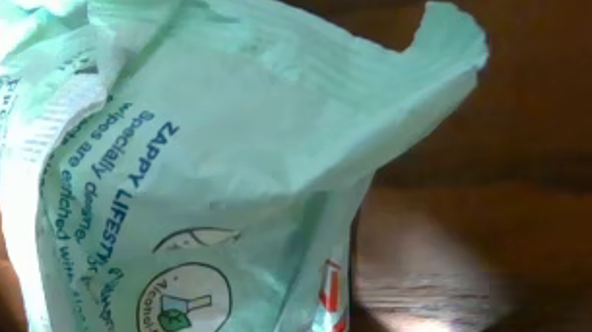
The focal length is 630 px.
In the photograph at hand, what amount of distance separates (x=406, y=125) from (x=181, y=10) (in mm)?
32

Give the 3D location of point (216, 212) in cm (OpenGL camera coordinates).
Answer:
(-1.0, -0.6, -7.8)

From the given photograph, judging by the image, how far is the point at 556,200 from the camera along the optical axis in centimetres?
8.4

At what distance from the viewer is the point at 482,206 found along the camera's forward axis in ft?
0.288

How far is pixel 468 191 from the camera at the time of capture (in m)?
0.088

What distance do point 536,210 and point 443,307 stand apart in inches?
0.77

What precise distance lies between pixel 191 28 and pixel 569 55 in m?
0.046

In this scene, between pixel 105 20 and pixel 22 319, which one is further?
pixel 22 319

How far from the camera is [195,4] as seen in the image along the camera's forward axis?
81 millimetres

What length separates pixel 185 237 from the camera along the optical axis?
8.0 centimetres

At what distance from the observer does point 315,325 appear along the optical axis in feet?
0.289

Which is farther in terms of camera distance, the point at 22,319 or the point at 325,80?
the point at 22,319

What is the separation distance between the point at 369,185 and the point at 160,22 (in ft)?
0.120

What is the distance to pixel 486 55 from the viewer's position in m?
0.082

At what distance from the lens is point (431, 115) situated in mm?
80

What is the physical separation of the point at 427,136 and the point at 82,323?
0.053m

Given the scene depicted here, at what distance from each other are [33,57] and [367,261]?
2.21 inches

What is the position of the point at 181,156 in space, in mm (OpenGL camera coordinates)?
(-14, 1, -77)

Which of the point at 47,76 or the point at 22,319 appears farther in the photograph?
the point at 22,319

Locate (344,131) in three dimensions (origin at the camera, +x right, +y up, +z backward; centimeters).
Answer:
(0.6, 0.4, -7.7)

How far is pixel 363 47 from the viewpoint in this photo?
0.264 ft
